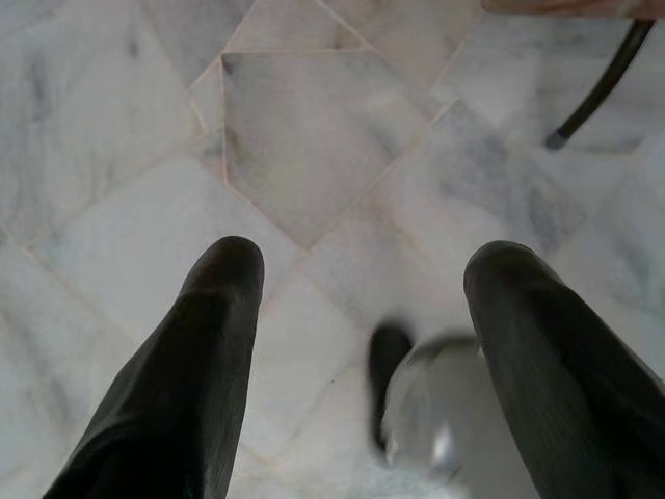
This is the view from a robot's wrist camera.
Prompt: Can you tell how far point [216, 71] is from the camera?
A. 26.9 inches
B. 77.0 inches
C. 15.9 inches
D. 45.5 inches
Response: A. 26.9 inches

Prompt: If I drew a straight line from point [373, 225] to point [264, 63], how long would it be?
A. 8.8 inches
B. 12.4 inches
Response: B. 12.4 inches

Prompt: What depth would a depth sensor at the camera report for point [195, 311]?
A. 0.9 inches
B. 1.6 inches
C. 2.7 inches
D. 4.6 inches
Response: C. 2.7 inches

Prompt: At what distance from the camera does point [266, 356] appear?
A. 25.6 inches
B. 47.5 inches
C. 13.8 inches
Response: A. 25.6 inches

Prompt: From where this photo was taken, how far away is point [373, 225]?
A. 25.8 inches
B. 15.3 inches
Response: A. 25.8 inches

